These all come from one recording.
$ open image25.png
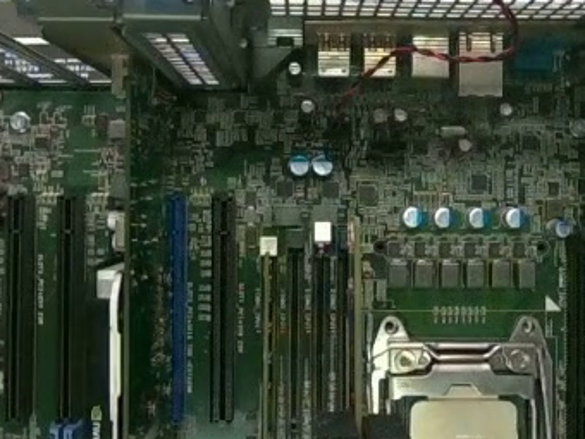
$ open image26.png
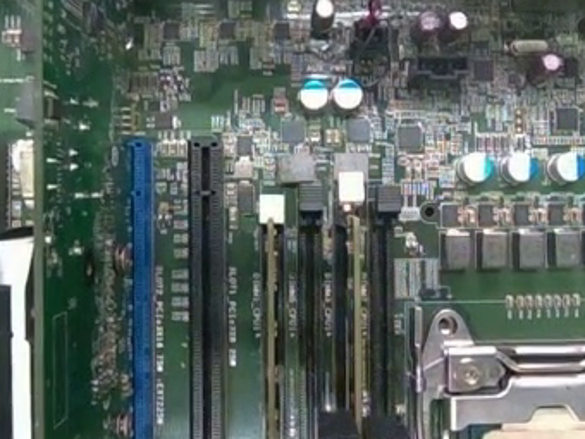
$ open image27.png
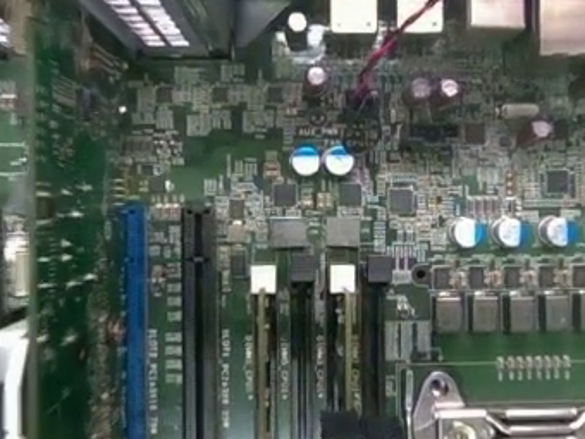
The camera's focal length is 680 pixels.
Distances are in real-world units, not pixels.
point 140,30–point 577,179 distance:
13 centimeters
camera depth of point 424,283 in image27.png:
20 centimeters
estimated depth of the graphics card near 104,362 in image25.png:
21 centimeters
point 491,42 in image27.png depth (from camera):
18 centimeters
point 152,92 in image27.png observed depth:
20 centimeters
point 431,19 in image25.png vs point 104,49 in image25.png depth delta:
4 centimeters
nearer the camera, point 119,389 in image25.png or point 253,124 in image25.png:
point 119,389 in image25.png
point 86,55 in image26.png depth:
15 centimeters
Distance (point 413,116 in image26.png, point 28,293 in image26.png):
12 centimeters
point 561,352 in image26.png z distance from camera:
19 centimeters
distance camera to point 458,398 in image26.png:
19 centimeters
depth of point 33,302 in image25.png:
28 centimeters
